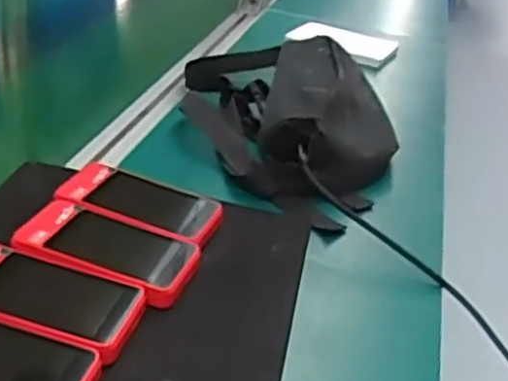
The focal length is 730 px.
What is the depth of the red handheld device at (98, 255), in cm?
50.1
